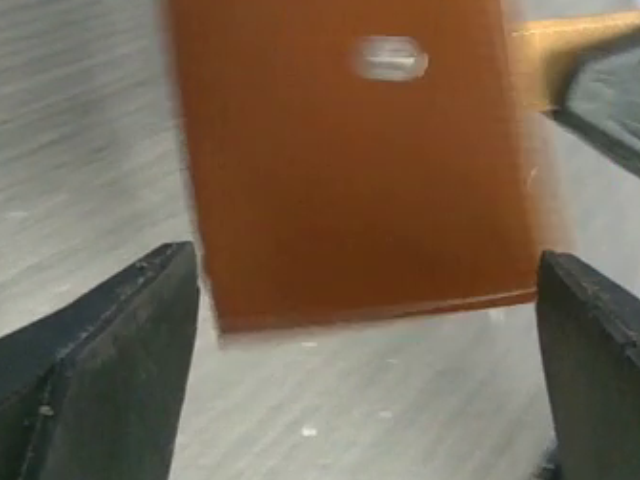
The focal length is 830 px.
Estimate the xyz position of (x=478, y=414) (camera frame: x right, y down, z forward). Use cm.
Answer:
(8.3, 8.9, 43.2)

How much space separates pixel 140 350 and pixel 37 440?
34 mm

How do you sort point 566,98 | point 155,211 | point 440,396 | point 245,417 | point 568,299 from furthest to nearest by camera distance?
point 440,396, point 245,417, point 155,211, point 566,98, point 568,299

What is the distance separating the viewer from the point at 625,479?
0.099 metres

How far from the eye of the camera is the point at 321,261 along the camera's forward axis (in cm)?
15.1

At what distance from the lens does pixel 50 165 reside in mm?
248

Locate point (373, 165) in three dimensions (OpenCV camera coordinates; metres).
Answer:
(0.010, -0.013, 0.144)

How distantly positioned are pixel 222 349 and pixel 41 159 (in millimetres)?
93

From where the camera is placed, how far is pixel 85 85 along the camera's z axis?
257 mm

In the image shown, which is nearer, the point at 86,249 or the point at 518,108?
the point at 518,108

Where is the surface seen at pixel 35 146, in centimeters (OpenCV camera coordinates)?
(-8.2, -2.8, 24.4)

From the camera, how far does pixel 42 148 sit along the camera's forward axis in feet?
0.806

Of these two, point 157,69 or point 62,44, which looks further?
point 157,69

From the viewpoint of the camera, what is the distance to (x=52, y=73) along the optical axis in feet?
0.817

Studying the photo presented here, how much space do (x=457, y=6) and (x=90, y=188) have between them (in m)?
0.154

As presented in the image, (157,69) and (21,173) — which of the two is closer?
(21,173)

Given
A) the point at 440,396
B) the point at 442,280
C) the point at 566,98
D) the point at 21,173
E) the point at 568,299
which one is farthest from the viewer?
the point at 440,396

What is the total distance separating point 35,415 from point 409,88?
3.24 inches

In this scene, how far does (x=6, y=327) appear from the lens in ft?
0.777

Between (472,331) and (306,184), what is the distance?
0.301 meters

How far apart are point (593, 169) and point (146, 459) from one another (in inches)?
19.97

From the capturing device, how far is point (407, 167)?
144mm

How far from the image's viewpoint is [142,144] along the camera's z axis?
27.4cm
